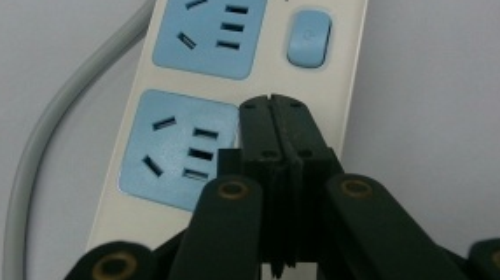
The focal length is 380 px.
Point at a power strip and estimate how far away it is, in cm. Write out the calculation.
Position in the image: (256, 32)
Edges: (143, 44), (349, 99)
Size in the image = √((349 - 143)² + (99 - 44)²) = 213 px
Real size ≈ 7.0 cm
Depth = focal length · real size / size in the image = 380 · 7.0 / 213 = 12.5 cm
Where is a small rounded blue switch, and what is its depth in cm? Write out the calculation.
Position in the image: (312, 23)
Edges: (303, 67), (314, 11)
Size in the image = √((314 - 303)² + (67 - 11)²) = 57 px
Real size ≈ 1.8 cm
Depth = focal length · real size / size in the image = 380 · 1.8 / 57 = 12.0 cm
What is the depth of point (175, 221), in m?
0.113
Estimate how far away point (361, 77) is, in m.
0.142
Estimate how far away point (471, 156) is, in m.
0.128
